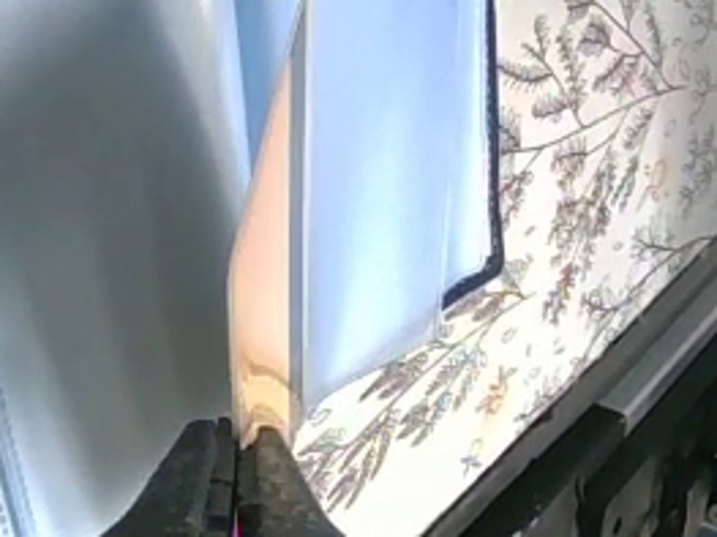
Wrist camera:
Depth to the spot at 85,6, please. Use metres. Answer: about 0.151 metres
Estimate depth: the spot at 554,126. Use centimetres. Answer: about 29.7 centimetres
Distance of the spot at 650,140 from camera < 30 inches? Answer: yes
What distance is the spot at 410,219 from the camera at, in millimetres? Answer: about 228 millimetres
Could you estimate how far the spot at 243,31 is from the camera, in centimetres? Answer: about 17.8 centimetres
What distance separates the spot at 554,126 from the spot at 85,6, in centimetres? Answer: about 16.8 centimetres
